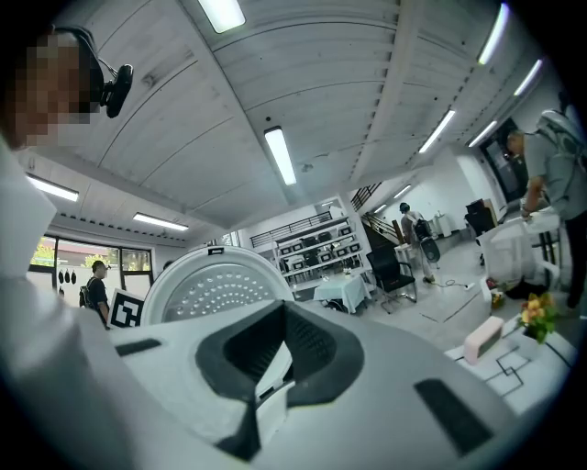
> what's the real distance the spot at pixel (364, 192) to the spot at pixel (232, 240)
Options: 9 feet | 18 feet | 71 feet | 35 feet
18 feet
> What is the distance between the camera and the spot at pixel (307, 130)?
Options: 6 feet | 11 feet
6 feet
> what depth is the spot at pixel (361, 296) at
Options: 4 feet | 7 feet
7 feet
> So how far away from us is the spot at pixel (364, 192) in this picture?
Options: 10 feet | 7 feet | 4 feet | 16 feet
16 feet
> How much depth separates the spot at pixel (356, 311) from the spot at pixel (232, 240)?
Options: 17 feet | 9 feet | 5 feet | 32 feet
9 feet
